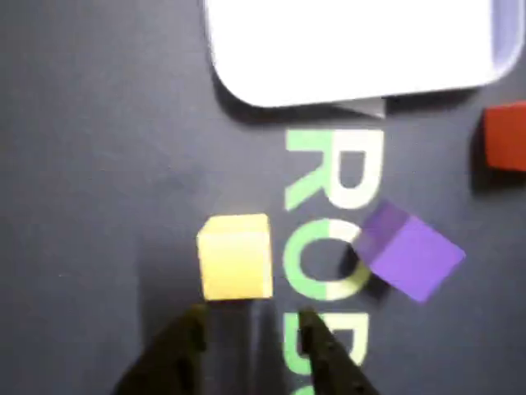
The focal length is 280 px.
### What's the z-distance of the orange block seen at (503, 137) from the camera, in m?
0.128

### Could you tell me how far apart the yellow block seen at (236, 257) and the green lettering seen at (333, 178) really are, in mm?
62

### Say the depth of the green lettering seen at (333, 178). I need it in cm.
14.1

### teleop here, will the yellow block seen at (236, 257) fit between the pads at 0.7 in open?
no

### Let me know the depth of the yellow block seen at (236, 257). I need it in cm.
11.5

